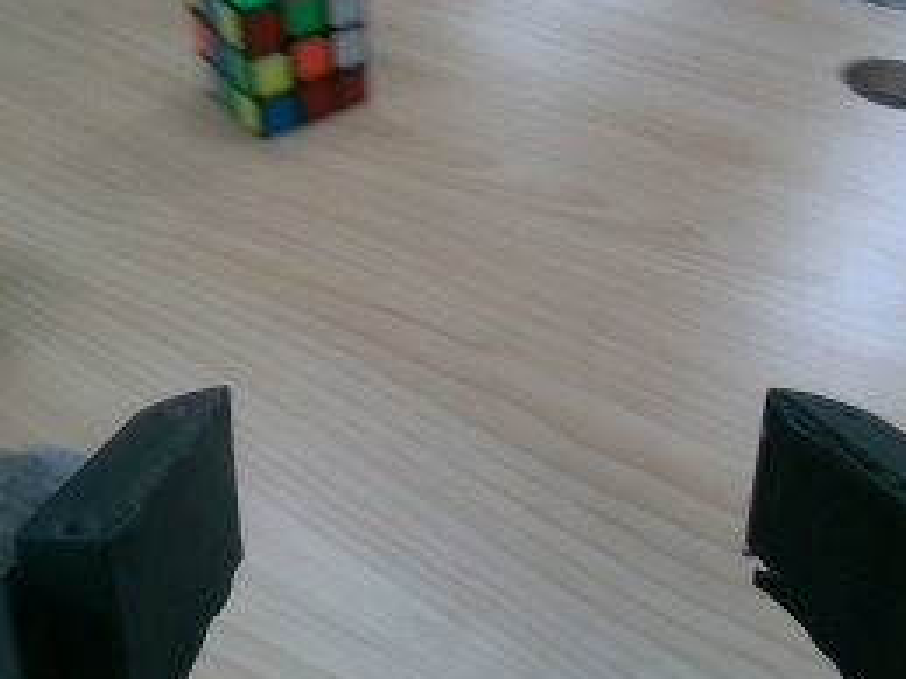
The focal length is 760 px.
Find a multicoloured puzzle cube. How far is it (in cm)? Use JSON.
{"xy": [278, 15], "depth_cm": 29.3}
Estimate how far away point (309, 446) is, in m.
0.22
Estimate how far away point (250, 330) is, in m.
0.25
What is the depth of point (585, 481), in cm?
21.7
